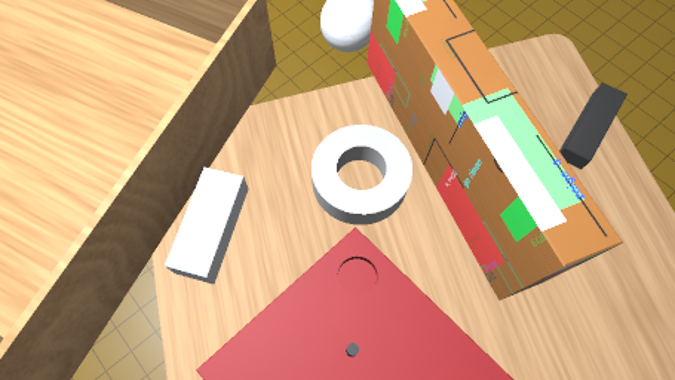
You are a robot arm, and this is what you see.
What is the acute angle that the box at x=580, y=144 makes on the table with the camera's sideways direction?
57 degrees
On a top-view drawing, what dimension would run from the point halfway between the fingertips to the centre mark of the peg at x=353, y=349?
2 cm
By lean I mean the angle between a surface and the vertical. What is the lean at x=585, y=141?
90 degrees
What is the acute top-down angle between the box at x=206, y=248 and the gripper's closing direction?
76 degrees
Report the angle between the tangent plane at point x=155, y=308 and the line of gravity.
87 degrees
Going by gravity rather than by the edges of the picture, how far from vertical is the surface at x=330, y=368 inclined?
90 degrees
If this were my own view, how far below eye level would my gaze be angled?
65 degrees
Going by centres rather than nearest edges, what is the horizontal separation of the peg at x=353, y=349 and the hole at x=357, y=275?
4 cm
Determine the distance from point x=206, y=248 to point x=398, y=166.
13 cm
